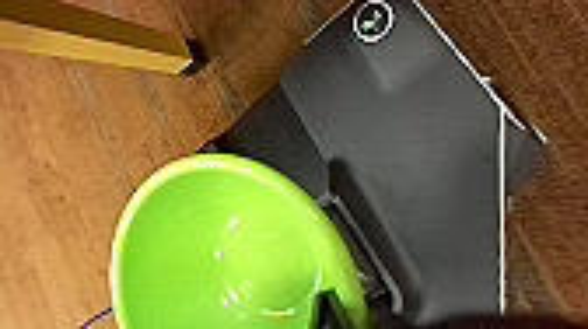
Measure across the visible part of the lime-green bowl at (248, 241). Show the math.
Actual size ≈ 10.2 cm
Edge pixels: (113, 241), (341, 241)
Size in the image = 341 - 113 = 228 px
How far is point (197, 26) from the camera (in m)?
0.923
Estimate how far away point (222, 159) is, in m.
0.135
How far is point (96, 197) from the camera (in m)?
1.344
